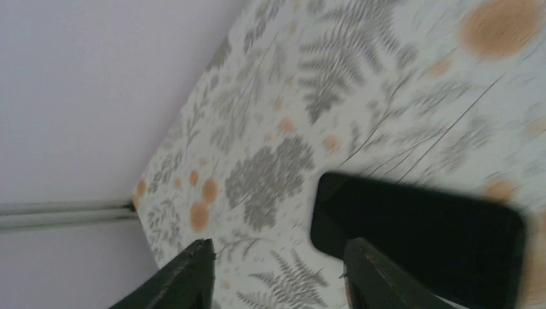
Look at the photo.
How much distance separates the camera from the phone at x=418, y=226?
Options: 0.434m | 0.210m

0.210m

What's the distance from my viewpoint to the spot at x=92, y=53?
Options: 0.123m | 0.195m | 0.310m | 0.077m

0.310m

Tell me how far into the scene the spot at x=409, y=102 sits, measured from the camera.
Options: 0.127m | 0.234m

0.234m

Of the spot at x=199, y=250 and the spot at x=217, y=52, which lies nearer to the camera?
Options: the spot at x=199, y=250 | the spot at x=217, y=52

the spot at x=199, y=250

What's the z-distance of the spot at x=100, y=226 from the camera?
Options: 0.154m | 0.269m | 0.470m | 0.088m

0.470m

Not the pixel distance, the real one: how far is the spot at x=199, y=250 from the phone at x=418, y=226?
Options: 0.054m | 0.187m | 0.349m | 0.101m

0.187m

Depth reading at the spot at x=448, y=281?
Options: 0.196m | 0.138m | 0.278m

0.196m

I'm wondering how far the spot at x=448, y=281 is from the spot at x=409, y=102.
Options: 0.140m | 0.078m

0.140m

